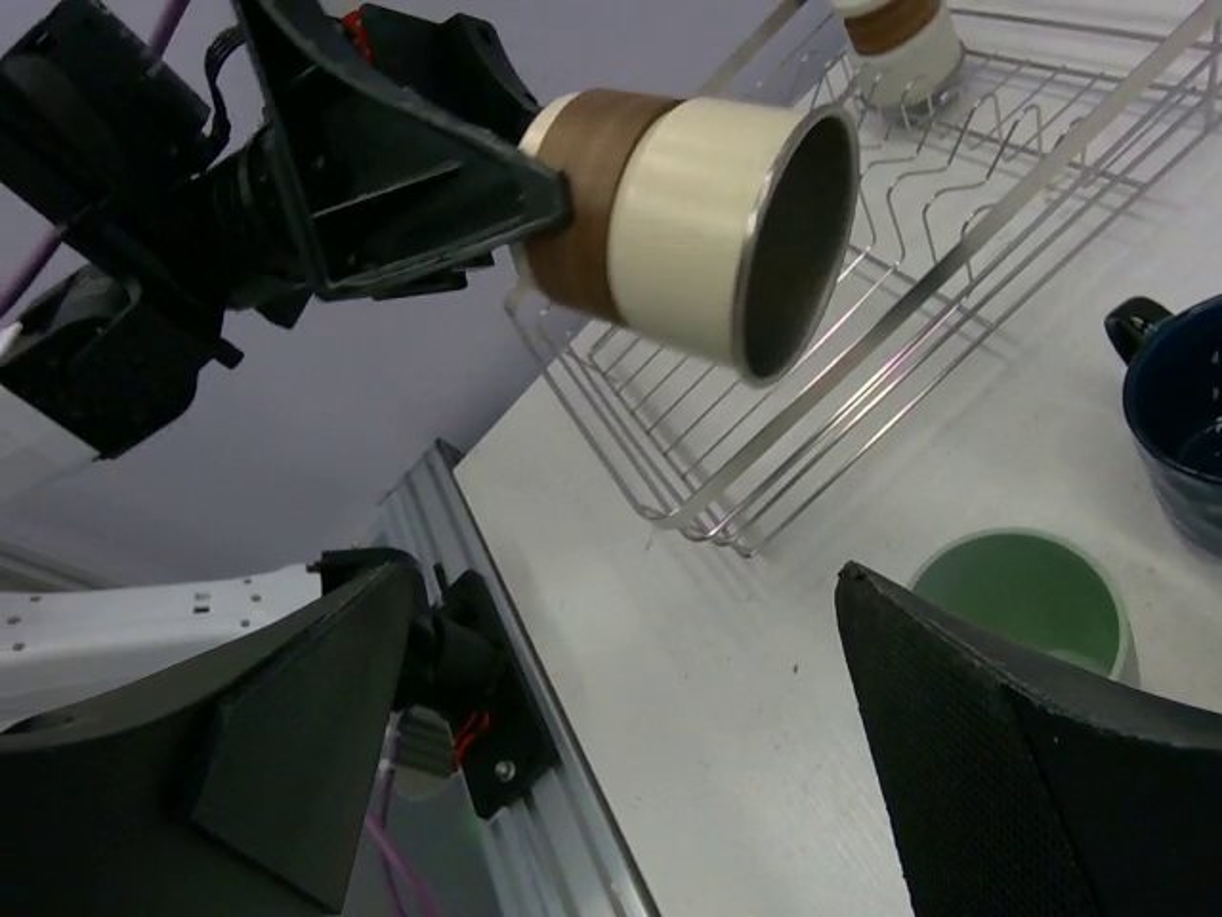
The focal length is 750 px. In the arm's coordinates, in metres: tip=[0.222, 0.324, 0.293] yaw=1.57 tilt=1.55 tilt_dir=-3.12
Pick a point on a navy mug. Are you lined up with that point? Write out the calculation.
Navy mug: at (1173, 352)
Where the gripper would land if lowered vertically: (1009, 825)
Error right in the image ≈ 0.130 m
Error up in the image ≈ 0.150 m
Image right, in the arm's axes = (cos(yaw), sin(yaw)) = (cos(1.57), sin(1.57)) = (0.001, 1.000)
Image up, in the arm's axes = (-sin(yaw), cos(yaw)) = (-1.000, 0.001)
Move = error right × image right + error up × image up = 0.130 × (0.001, 1.000) + 0.150 × (-1.000, 0.001) = (-0.150, 0.130) m
Goal = tip + move = (0.222, 0.324) + (-0.150, 0.130) = (0.072, 0.454) m
Distance to move = √((-0.150)² + 0.130²) = 0.198 m
Lined up (within 0.02 m)? 0.198 ≥ 0.02, so no
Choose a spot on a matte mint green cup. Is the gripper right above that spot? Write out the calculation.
Matte mint green cup: at (1020, 583)
Where the gripper would land if lowered vertically: (1009, 825)
Error right in the image ≈ 0.044 m
Error up in the image ≈ 0.074 m
Image right, in the arm's axes = (cos(yaw), sin(yaw)) = (cos(1.57), sin(1.57)) = (0.001, 1.000)
Image up, in the arm's axes = (-sin(yaw), cos(yaw)) = (-1.000, 0.001)
Move = error right × image right + error up × image up = 0.044 × (0.001, 1.000) + 0.074 × (-1.000, 0.001) = (-0.074, 0.044) m
Goal = tip + move = (0.222, 0.324) + (-0.074, 0.044) = (0.148, 0.368) m
Distance to move = √((-0.074)² + 0.044²) = 0.086 m
Lined up (within 0.02 m)? 0.086 ≥ 0.02, so no
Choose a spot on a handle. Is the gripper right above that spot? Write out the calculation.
Handle: at (1131, 323)
Where the gripper would land if lowered vertically: (1009, 825)
Error right in the image ≈ 0.123 m
Error up in the image ≈ 0.172 m
Image right, in the arm's axes = (cos(yaw), sin(yaw)) = (cos(1.57), sin(1.57)) = (0.001, 1.000)
Image up, in the arm's axes = (-sin(yaw), cos(yaw)) = (-1.000, 0.001)
Move = error right × image right + error up × image up = 0.123 × (0.001, 1.000) + 0.172 × (-1.000, 0.001) = (-0.172, 0.123) m
Goal = tip + move = (0.222, 0.324) + (-0.172, 0.123) = (0.050, 0.447) m
Distance to move = √((-0.172)² + 0.123²) = 0.211 m
Lined up (within 0.02 m)? 0.211 ≥ 0.02, so no
